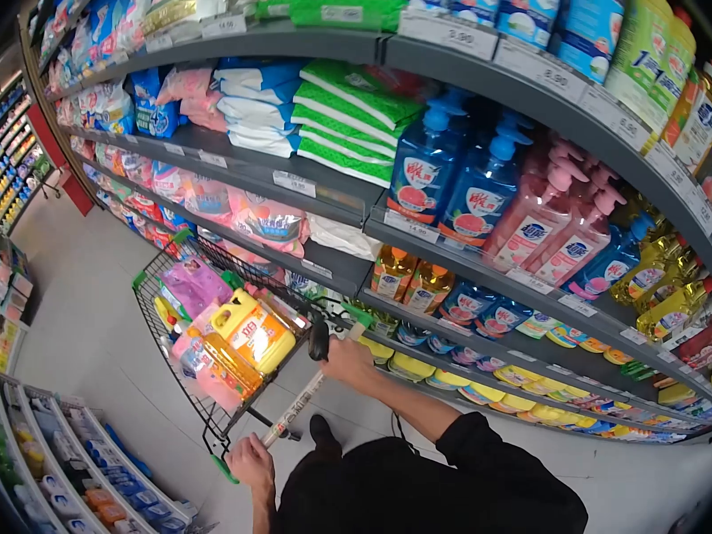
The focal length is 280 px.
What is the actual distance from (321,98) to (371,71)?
11.5cm

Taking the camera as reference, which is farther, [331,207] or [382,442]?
[382,442]

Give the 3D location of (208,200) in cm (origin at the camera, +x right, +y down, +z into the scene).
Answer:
(-47.0, -20.9, 76.4)

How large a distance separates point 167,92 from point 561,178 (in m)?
0.928

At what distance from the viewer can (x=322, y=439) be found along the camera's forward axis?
47.54 inches

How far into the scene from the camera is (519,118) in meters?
0.327

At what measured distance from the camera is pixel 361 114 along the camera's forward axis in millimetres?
429

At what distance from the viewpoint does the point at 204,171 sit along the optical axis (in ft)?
1.952

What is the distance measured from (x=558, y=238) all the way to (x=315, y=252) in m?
0.674

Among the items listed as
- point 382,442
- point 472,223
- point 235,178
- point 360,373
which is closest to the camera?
point 472,223

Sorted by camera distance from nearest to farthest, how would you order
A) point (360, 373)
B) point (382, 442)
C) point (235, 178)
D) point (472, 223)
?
1. point (472, 223)
2. point (360, 373)
3. point (235, 178)
4. point (382, 442)

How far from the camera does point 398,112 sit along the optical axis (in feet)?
1.335

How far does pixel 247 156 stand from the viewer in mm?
625

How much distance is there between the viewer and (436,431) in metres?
0.398

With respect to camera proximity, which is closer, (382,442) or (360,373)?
(360,373)

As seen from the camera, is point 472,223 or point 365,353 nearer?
point 472,223

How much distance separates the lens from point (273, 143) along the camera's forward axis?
0.565 m

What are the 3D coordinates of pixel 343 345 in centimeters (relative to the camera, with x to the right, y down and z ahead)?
(-2.6, 15.8, 53.5)

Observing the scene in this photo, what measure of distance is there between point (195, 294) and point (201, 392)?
0.344 m

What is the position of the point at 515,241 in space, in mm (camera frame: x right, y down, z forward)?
(255, -40, 385)

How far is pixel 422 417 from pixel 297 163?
0.587 m

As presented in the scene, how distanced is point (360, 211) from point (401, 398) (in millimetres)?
354

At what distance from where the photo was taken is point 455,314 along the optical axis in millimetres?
690
